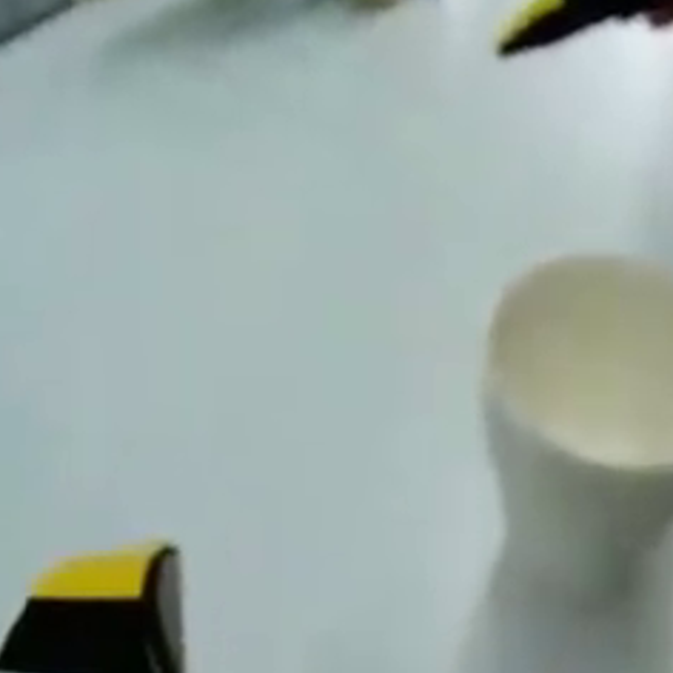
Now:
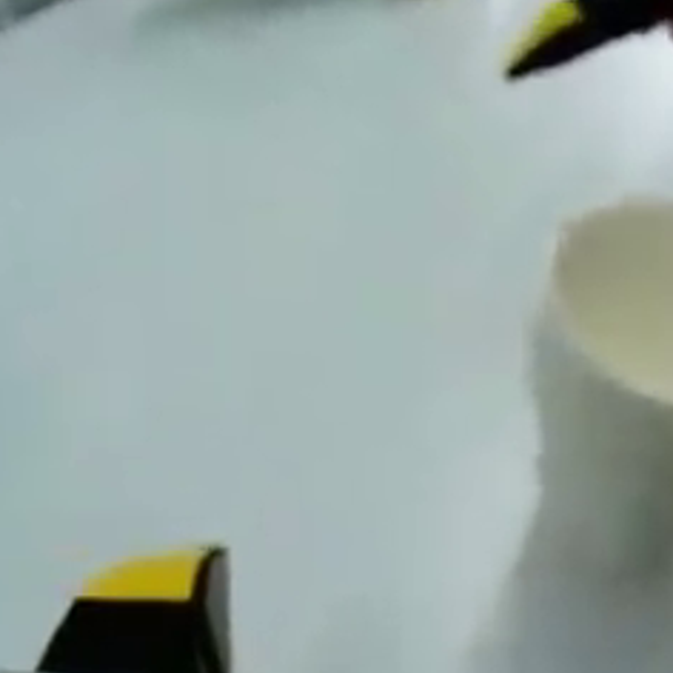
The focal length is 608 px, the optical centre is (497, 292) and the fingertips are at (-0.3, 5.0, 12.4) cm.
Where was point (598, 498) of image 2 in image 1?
[551, 540]
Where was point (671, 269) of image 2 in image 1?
[603, 324]
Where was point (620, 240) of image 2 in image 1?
[557, 302]
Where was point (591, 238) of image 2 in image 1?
[529, 300]
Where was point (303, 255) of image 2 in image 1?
[271, 290]
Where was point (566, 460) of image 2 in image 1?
[524, 507]
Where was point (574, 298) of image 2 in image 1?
[513, 366]
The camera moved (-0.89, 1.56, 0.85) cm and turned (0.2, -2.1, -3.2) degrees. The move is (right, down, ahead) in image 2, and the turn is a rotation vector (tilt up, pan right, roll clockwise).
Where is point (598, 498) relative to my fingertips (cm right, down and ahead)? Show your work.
Same point in image 1: (551, 540)
Lens distortion: too large to triangulate
Depth ≈ 15.4 cm
Right of the camera ≈ 2.7 cm
Down from the camera ≈ 5.5 cm
Offset = (right, down, depth) - fingertips = (2.7, 5.5, 15.4) - (-0.3, 5.0, 12.4) = (3.0, 0.5, 3.0) cm
If I closed now, would that point be between the fingertips? no
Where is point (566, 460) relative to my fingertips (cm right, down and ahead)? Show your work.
Same point in image 1: (524, 507)
Lens distortion: too large to triangulate
Depth ≈ 15.2 cm
Right of the camera = (x - centre x) * depth / focal length = (566 - 497) * 15.2 / 608 = 1.7 cm
Down from the camera = (y - centre y) * depth / focal length = (460 - 292) * 15.2 / 608 = 4.2 cm
Offset = (right, down, depth) - fingertips = (1.7, 4.2, 15.2) - (-0.3, 5.0, 12.4) = (2.0, -0.8, 2.8) cm
If I closed now, would that point be between the fingertips? no
